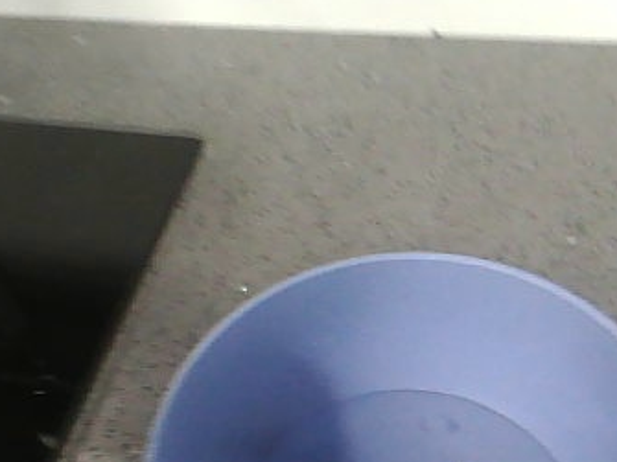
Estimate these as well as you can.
From where the camera is, is the surface at <435, 69> the more distant one compared to the surface at <102, 367>?
Yes

How far from the camera would you say the surface at <8, 96> is? Reply in plain English.
Approximately 49.6 centimetres.

The surface at <280, 184> closer than 100 centimetres to the lens?
Yes

does the surface at <155, 65> sit further than 80 centimetres away from the lens
No

Looking at this photo, is the surface at <547, 19> farther from the camera than the surface at <2, 457>?
Yes

